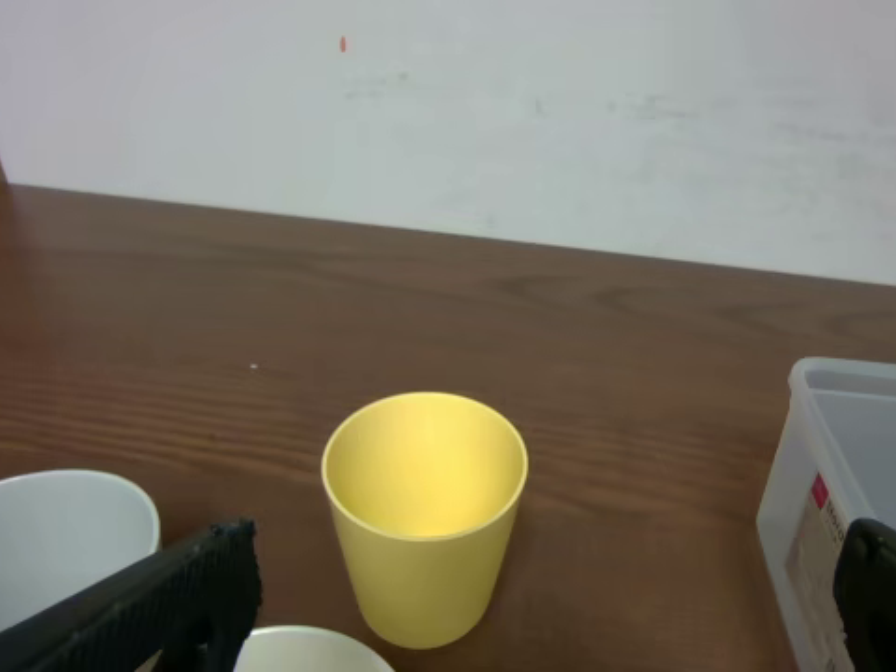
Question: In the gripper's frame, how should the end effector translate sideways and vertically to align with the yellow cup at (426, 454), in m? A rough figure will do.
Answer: left by 0.05 metres, down by 0.09 metres

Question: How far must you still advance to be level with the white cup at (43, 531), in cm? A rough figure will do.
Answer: 8 centimetres

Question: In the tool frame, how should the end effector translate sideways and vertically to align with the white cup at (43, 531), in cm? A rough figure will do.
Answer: left by 17 centimetres, down by 7 centimetres

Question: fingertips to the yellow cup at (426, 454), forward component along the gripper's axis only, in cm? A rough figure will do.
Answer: 14 centimetres

